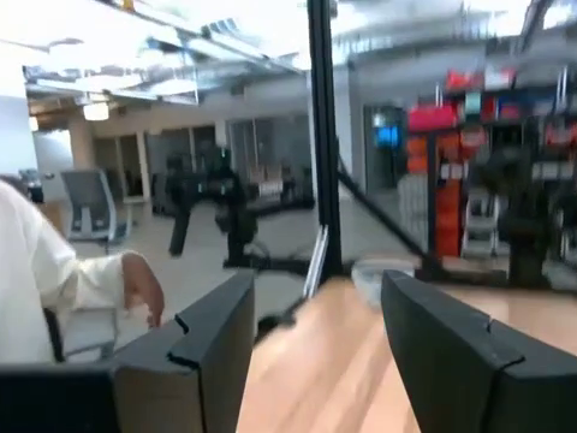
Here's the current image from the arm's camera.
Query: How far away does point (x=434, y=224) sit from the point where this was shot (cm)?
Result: 245.0 centimeters
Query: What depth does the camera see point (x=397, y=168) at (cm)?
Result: 474.4 centimeters
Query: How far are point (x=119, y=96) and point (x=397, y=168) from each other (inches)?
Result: 142.9 inches
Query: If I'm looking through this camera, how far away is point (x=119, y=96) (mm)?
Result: 4917 millimeters
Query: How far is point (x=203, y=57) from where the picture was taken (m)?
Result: 4.789 meters
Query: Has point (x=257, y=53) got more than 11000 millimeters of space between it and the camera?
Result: No
